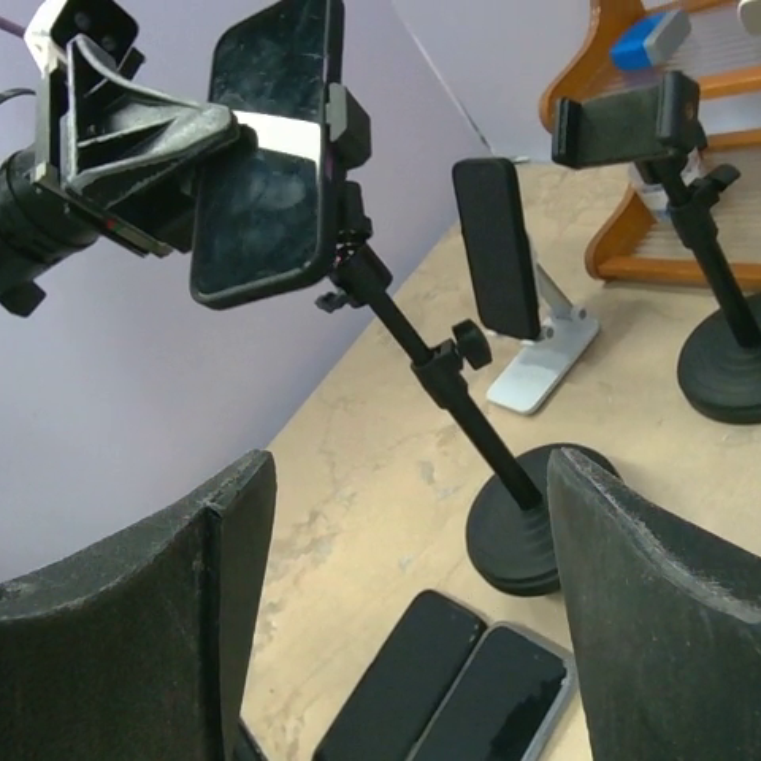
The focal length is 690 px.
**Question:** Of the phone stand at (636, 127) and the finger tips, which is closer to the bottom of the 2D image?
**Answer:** The finger tips

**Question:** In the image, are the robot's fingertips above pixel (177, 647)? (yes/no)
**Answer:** Yes

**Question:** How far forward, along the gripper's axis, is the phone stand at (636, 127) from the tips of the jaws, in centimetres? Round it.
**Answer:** 24 cm

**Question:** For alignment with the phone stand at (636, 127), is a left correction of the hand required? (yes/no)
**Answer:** No

